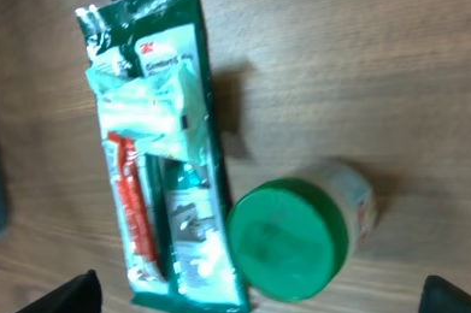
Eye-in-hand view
How long is the green-lidded jar located at (300, 223) physically in cm?
9.3
Tell me if the green-lidded jar located at (300, 223) is wider than 3 centimetres. Return a boolean.
true
Give me the range from the camera to the green-lidded jar located at (300, 223). (Unit: cm)
20.0
Any idea how far the green-lidded jar located at (300, 223) is from the green package located at (145, 30) in cm?
22.9
